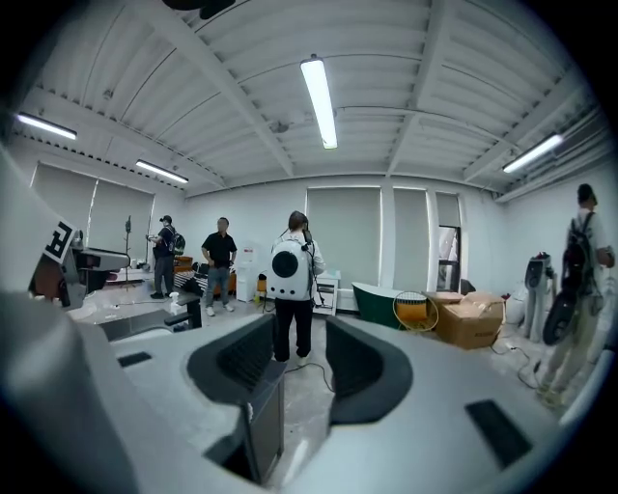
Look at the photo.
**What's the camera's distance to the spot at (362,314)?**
roughly 216.2 centimeters

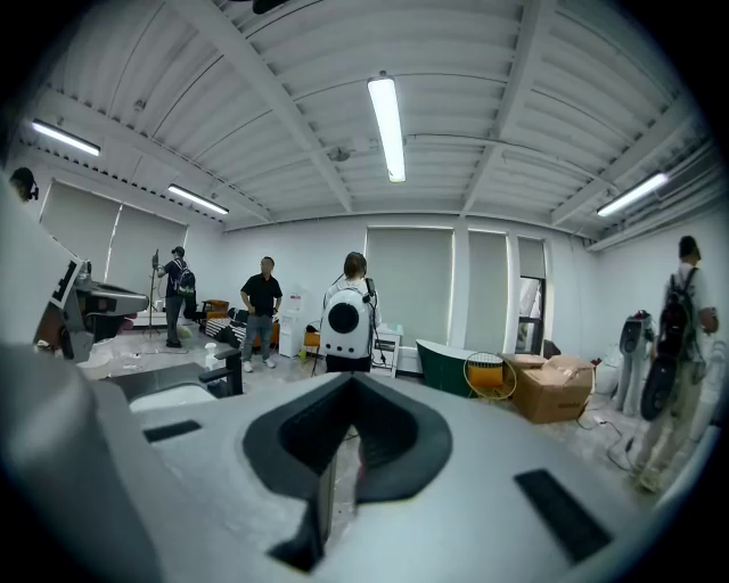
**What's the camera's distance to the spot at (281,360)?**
roughly 268.4 centimeters

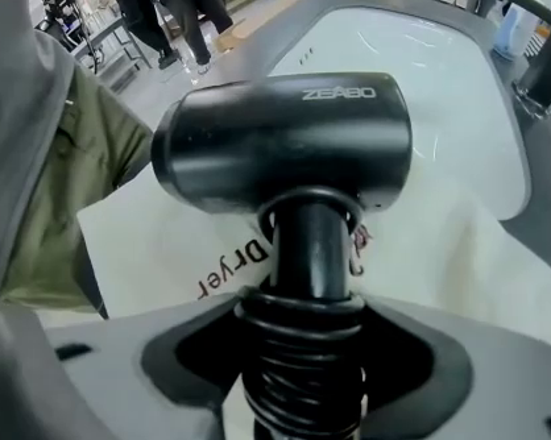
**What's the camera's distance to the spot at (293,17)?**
roughly 25.2 centimeters

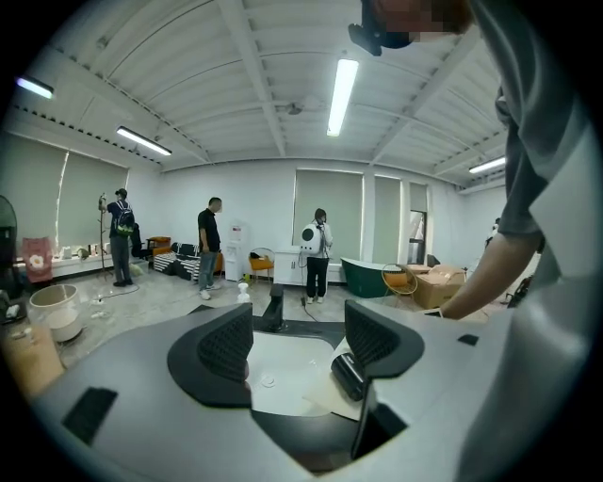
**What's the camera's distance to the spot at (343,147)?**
roughly 254.2 centimeters

